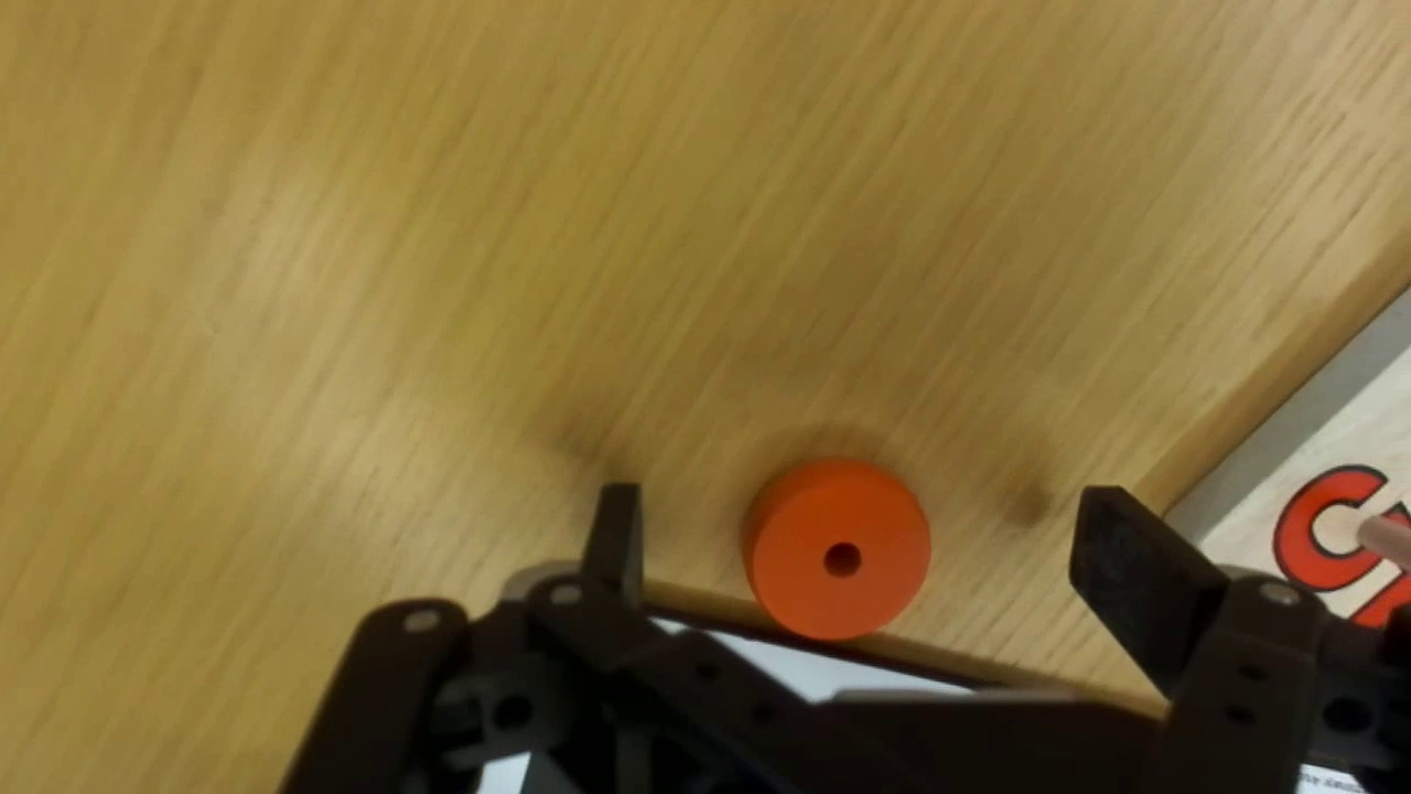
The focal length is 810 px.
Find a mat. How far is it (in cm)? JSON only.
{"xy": [831, 675], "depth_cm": 17.0}
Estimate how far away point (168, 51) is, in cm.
12.8
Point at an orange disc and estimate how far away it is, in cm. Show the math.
Pixel: (818, 542)
Endpoints: (742, 549), (930, 549)
Size in the image = 930 - 742 = 188 px
Physical size ≈ 3.7 cm
Distance = focal length · physical size / size in the image = 810 · 3.7 / 188 = 15.9 cm
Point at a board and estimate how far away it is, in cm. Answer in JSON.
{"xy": [1246, 528], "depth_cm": 16.0}
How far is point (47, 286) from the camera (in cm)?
13.9
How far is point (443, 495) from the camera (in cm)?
15.7
